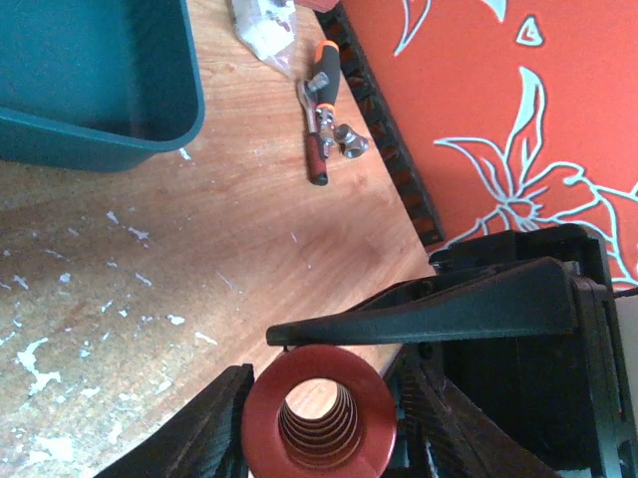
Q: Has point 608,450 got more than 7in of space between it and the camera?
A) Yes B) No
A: B
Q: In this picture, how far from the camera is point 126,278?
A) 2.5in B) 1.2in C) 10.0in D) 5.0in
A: C
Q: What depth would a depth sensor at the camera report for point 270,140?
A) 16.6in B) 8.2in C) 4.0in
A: A
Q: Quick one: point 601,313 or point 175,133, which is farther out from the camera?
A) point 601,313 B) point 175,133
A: B
